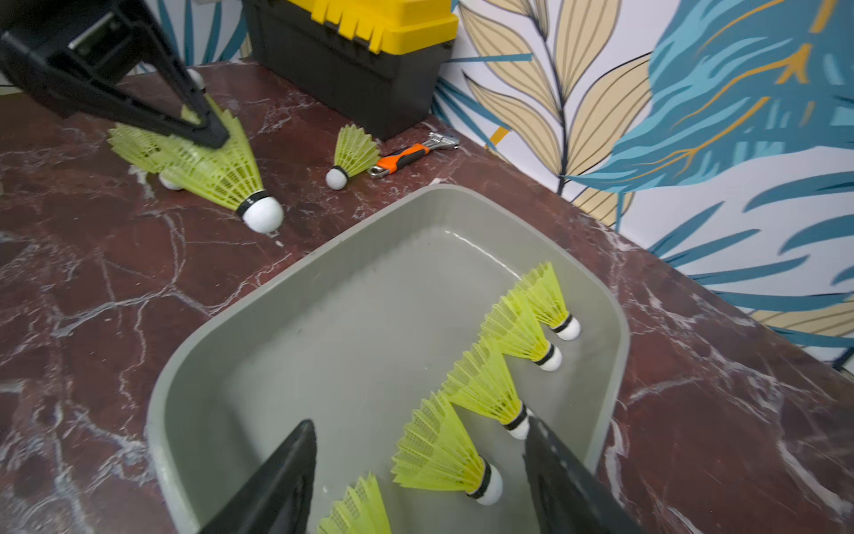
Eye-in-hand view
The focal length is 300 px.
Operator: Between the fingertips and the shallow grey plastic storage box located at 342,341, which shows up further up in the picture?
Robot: In the picture, the shallow grey plastic storage box located at 342,341 appears further up.
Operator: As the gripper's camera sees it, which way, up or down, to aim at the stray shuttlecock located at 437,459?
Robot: Looks like down.
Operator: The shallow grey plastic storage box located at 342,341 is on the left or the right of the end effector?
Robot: The answer is left.
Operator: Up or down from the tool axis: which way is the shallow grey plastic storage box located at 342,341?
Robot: Move the gripper down.
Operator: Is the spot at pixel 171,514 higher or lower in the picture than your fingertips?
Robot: In the picture, the spot at pixel 171,514 appears lower than the fingertips.
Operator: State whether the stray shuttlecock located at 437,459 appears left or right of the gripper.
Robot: Hmm, right.
